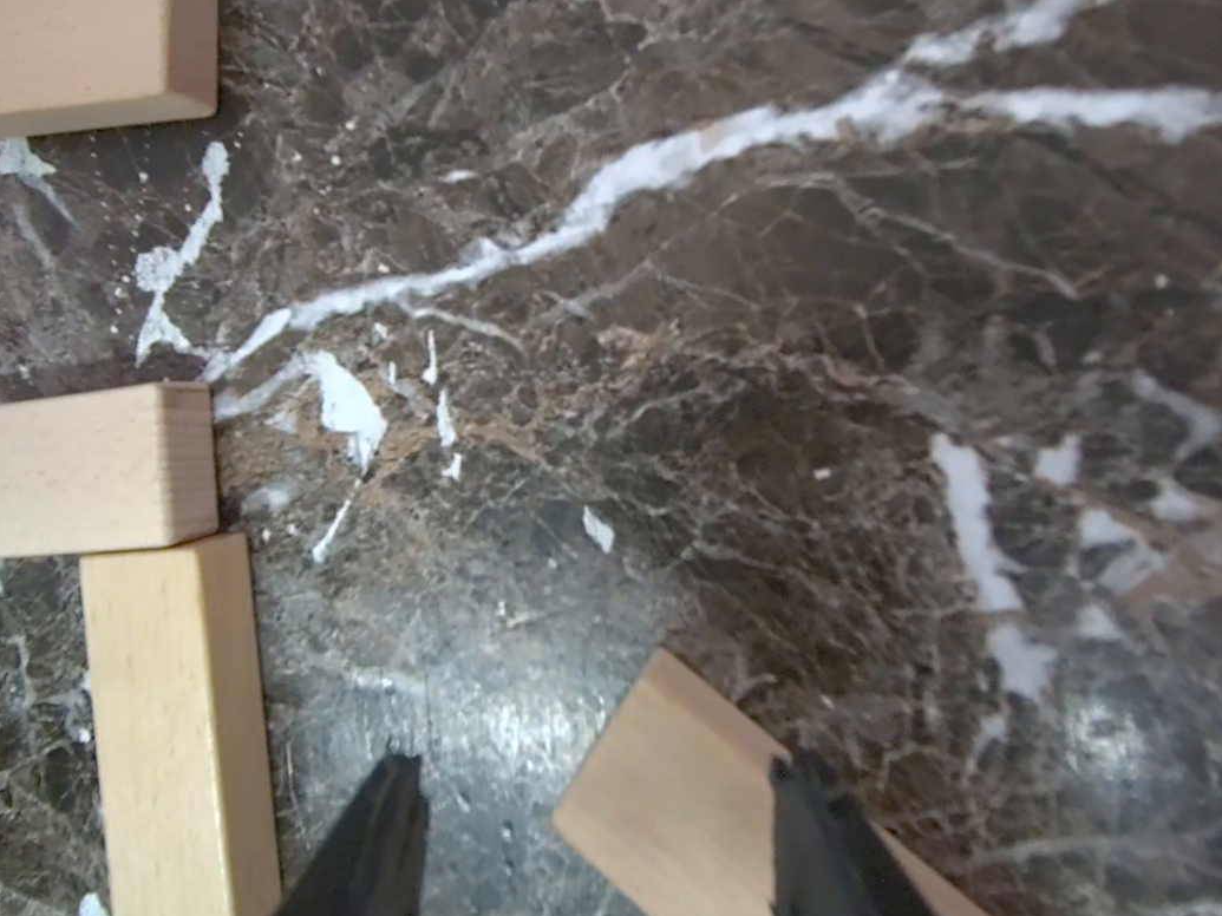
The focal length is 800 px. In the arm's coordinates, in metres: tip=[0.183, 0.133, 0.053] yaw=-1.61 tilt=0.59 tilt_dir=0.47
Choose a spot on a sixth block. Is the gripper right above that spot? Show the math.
Sixth block: pixel (694, 816)
Going straight down, the gripper lands at: (656, 705)
Gap right in the image ≈ 0.007 m
Gap up in the image ≈ -0.015 m
Image right, in the arm's axes = (cos(yaw), sin(yaw)) = (cos(-1.61), sin(-1.61)) = (-0.039, -0.999)
Image up, in the arm's axes = (-sin(yaw), cos(yaw)) = (0.999, -0.039)
Move = gap right × image right + gap up × image up = 0.007 × (-0.039, -0.999) + (-0.015) × (0.999, -0.039) = (-0.015, -0.006) m
Goal = tip + move = (0.183, 0.133) + (-0.015, -0.006) = (0.168, 0.127) m
Length of the move = √((-0.015)² + (-0.006)²) = 0.016 m
Lined up (within 0.02 m)? 0.016 < 0.02, so yes
